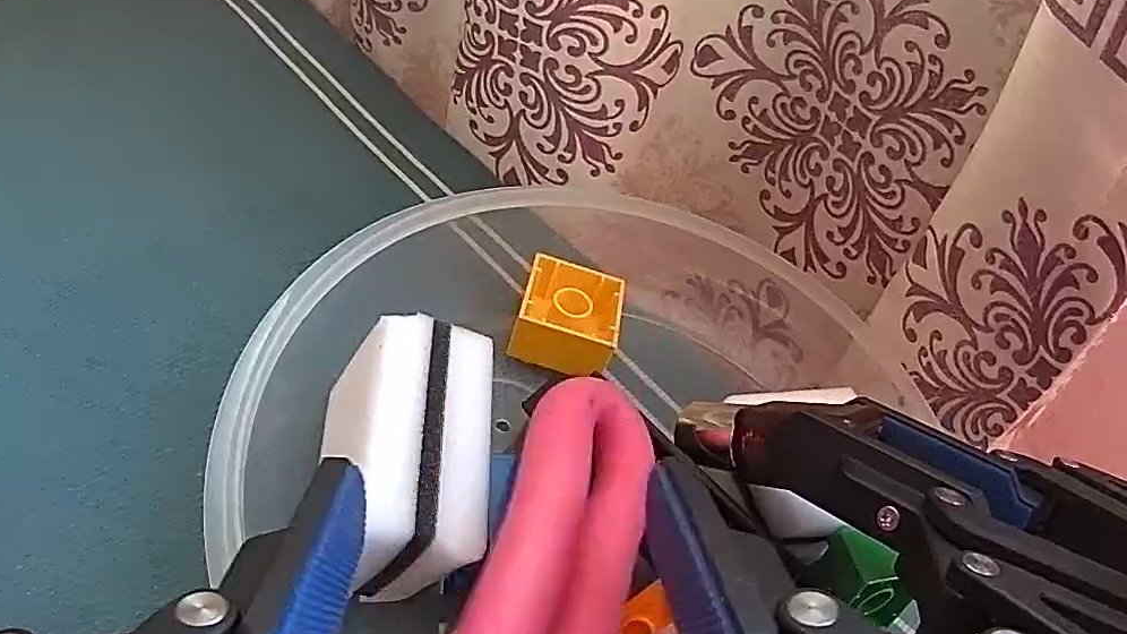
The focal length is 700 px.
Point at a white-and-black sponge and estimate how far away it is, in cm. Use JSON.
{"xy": [416, 435], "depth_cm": 14.8}
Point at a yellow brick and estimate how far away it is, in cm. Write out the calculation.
Position in the image: (569, 316)
Edge pixels: (553, 372), (585, 267)
Apparent size = √((585 - 553)² + (372 - 267)²) = 110 px
Real size ≈ 3.7 cm
Depth = focal length · real size / apparent size = 700 · 3.7 / 110 = 23.5 cm
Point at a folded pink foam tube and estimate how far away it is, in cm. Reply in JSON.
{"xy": [558, 593], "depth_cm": 12.1}
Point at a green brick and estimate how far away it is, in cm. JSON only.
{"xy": [869, 565], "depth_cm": 16.0}
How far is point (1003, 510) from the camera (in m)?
0.121
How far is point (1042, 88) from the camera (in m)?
0.138
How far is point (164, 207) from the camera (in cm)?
25.2
